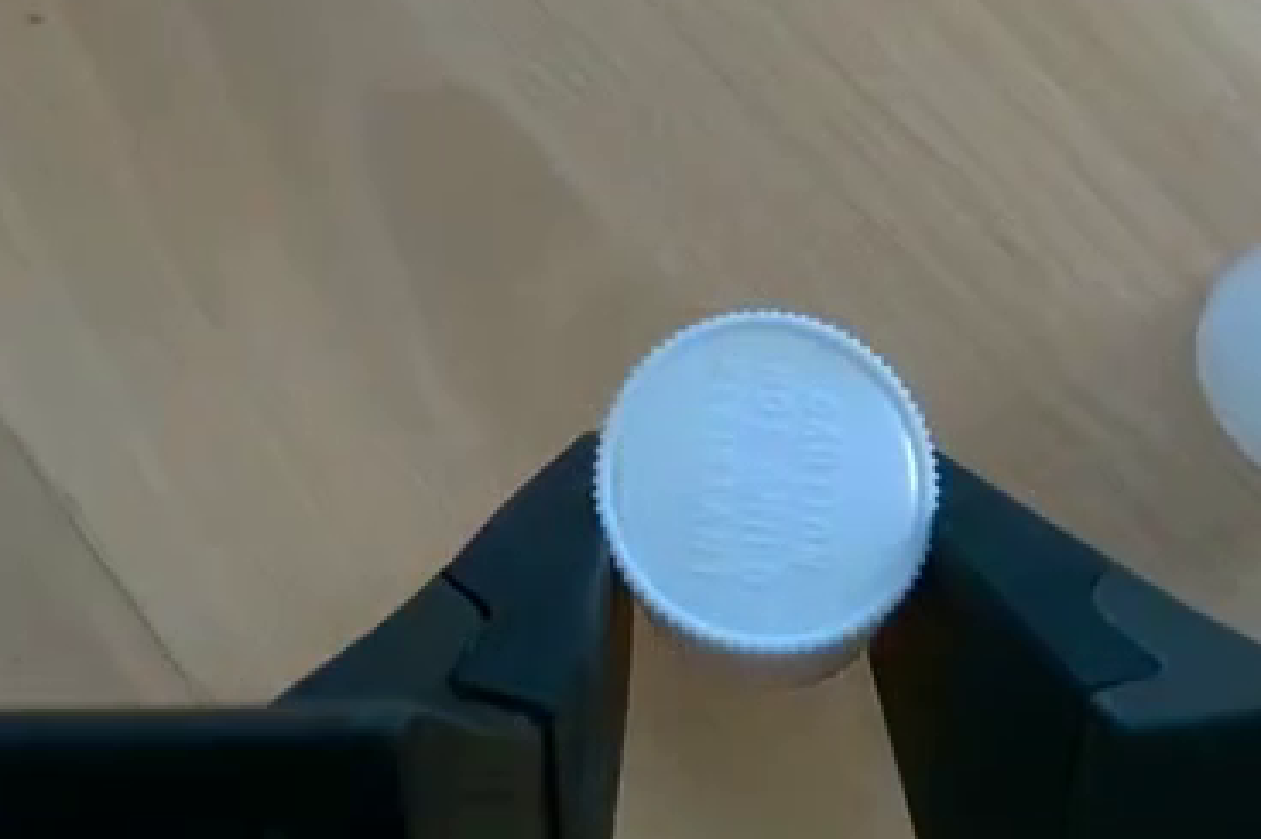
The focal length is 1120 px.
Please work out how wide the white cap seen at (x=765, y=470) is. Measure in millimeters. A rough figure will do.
The white cap seen at (x=765, y=470): about 26 millimeters.
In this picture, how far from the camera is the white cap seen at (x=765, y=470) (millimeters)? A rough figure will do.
Roughly 83 millimeters from the viewpoint.
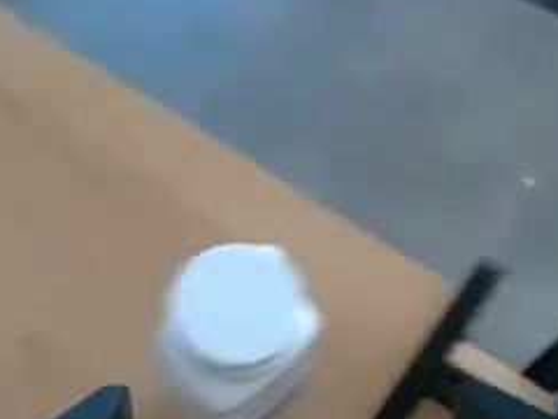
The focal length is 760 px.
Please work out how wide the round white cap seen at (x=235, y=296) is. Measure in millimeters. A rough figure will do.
The round white cap seen at (x=235, y=296): about 39 millimeters.
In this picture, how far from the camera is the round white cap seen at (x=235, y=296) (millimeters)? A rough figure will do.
Roughly 223 millimeters from the viewpoint.
